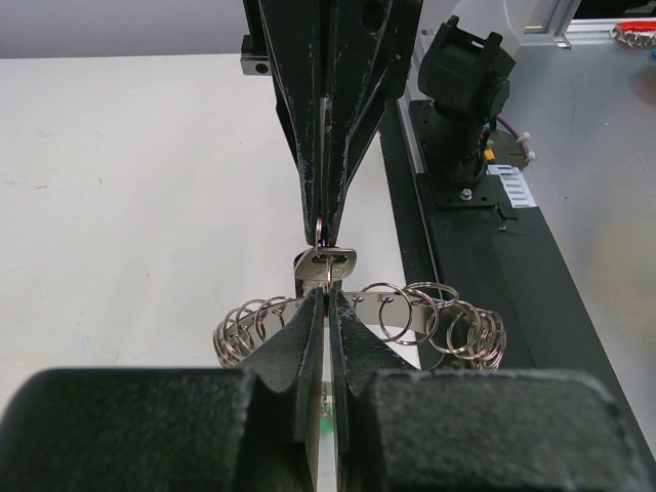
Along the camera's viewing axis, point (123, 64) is 628 millimetres out.
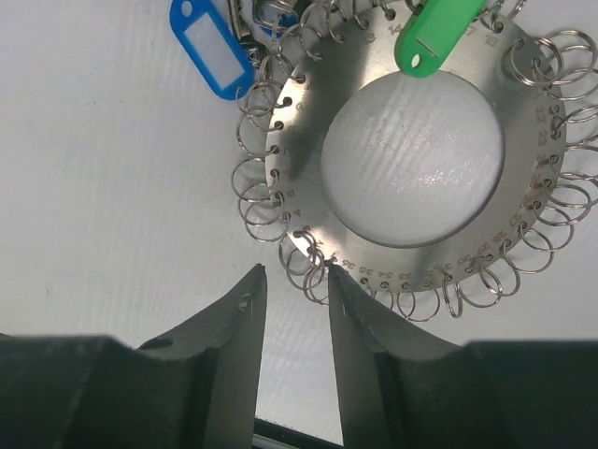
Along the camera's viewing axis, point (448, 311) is 204 millimetres out.
